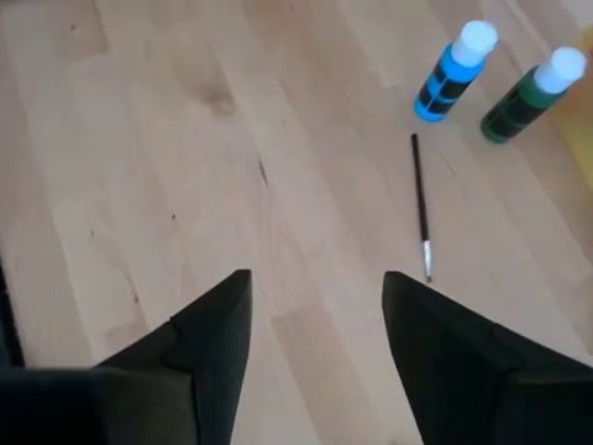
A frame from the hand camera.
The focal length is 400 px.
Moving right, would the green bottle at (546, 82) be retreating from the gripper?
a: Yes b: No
a

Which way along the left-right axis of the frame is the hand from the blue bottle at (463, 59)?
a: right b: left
b

